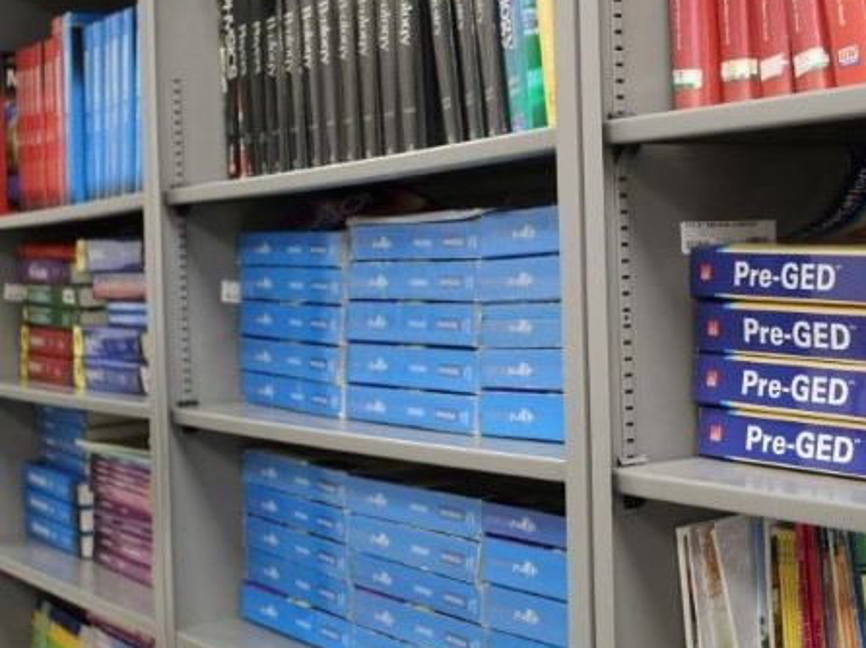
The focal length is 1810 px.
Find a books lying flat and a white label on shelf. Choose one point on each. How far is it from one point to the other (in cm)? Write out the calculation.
Books lying flat: at (843, 276), depth ≈ 164.3 cm
White label on shelf: at (725, 233), depth ≈ 182.2 cm
Offset in the image plane ≈ 10.1 cm
Depth offset = 182.2 − 164.3 = 17.9 cm
Distance = √(offset in the image plane² + depth offset²) = √(10.1² + 17.9²) = 20.6 cm
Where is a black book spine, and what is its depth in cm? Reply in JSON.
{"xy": [344, 45], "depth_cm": 215.4}
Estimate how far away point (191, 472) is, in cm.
243.3
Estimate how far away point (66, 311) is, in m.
2.835
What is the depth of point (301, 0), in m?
2.222
